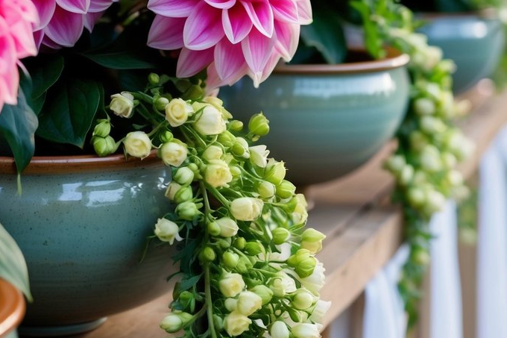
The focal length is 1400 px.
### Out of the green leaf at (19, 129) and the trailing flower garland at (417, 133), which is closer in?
the green leaf

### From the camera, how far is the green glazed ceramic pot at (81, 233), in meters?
1.24 metres

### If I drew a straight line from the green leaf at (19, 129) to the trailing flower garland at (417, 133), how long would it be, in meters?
0.88 metres

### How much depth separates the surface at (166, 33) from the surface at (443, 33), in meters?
1.04 metres

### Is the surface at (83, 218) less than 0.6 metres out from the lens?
no

